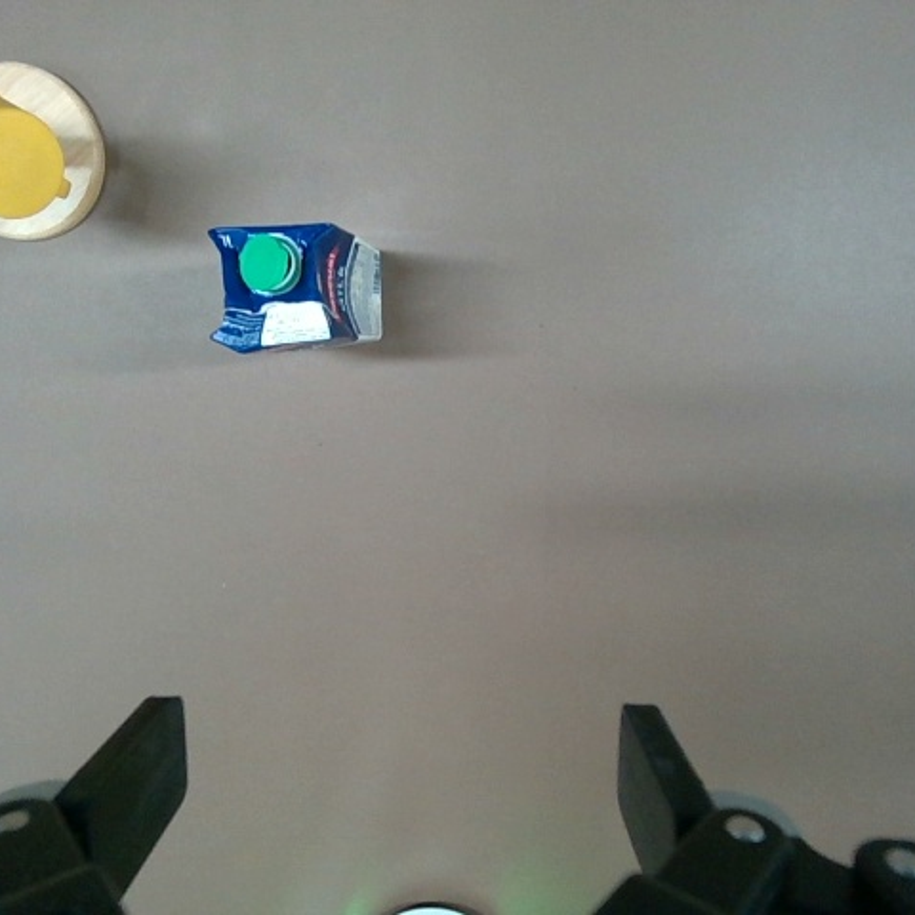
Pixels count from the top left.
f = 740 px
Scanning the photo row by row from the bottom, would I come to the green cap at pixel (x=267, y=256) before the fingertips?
No.
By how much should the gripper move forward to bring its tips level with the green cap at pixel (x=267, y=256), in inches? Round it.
10 in.
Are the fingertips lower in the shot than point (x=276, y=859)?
No.
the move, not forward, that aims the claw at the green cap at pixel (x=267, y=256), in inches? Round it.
Left by 3 in / up by 6 in.
